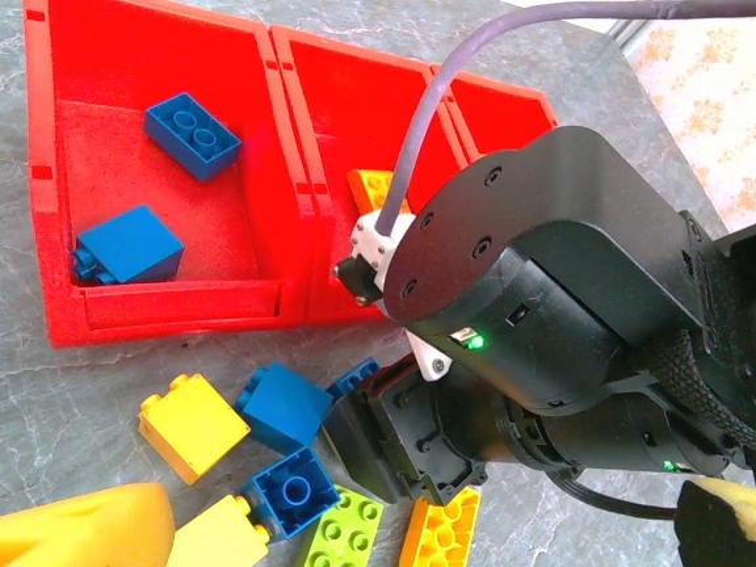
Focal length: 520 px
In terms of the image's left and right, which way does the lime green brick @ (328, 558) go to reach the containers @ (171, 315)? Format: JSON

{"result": "left"}

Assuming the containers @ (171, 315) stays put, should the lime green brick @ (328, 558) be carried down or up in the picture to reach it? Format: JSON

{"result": "up"}

